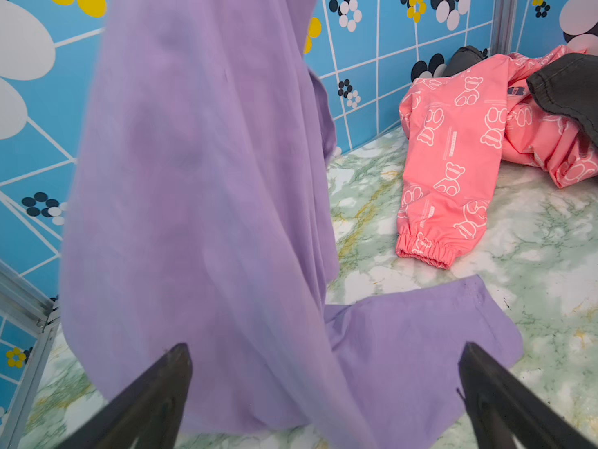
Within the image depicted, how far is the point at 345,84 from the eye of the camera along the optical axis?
0.596 metres

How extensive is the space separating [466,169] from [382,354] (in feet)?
1.005

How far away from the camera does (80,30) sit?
40.7cm

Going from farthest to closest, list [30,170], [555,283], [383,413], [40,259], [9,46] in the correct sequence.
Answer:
[40,259], [30,170], [9,46], [555,283], [383,413]

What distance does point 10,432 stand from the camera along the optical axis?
43.4 centimetres

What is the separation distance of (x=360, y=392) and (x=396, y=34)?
0.658 metres

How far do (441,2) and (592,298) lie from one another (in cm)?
64.4

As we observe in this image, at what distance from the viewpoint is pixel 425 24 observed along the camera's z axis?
0.594 meters

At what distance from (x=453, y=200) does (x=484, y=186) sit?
58 millimetres

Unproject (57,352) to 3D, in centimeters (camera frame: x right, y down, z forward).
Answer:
(-36.2, 17.7, 46.5)

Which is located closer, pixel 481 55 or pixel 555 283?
pixel 555 283

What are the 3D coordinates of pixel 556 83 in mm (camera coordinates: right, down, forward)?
(391, -200, 367)

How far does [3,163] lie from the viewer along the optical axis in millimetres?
457

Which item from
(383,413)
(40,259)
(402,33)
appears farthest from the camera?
(402,33)

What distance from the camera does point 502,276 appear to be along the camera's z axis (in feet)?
1.060

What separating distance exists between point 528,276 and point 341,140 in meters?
0.461

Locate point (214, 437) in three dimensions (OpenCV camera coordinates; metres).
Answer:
(-0.084, 0.202, 0.309)

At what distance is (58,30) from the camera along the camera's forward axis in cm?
40.0

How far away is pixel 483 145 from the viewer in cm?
41.2

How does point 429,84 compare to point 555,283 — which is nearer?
point 555,283

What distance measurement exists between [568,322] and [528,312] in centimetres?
3.4

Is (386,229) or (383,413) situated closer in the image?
(383,413)

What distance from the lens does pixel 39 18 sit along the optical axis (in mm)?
388
